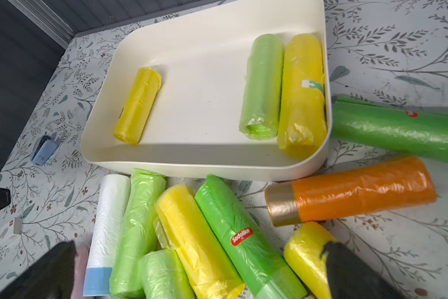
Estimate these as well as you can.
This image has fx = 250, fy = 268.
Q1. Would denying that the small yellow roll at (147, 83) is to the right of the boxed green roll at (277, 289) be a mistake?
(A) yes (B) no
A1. (B)

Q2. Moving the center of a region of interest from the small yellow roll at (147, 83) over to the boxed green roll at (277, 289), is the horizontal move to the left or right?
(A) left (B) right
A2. (B)

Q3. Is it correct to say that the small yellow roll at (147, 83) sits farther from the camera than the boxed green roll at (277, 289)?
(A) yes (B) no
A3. (A)

